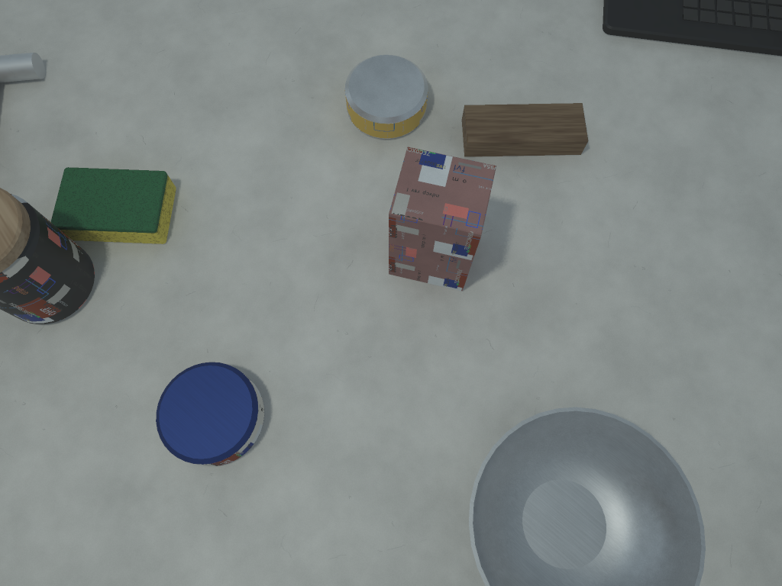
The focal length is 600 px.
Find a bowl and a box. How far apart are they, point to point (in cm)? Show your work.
Bowl: at (584, 507), depth ≈ 50.2 cm
Box: at (437, 217), depth ≈ 45.6 cm
Difference across the image ≈ 26.8 cm
Depth difference = 50.2 - 45.6 = 4.6 cm
Total distance = sqrt(difference across the image^2 + depth difference^2) = sqrt(26.8^2 + 4.6^2) = 27.2 cm
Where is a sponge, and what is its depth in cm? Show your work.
Location: (114, 205)
Edge pixels: (56, 203), (172, 207)
Apparent size = sqrt((172 - 56)^2 + (207 - 203)^2) = 116 px
Actual size ≈ 10.5 cm
Depth = focal length * actual size / apparent size = 600 * 10.5 / 116 = 54.3 cm
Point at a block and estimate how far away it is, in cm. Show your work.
Location: (524, 130)
Edge pixels: (463, 131), (586, 128)
Apparent size = sqrt((586 - 463)^2 + (131 - 128)^2) = 123 px
Actual size ≈ 12.4 cm
Depth = focal length * actual size / apparent size = 600 * 12.4 / 123 = 60.5 cm
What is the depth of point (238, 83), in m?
0.651
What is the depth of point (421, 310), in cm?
56.4
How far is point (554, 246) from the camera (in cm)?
58.7
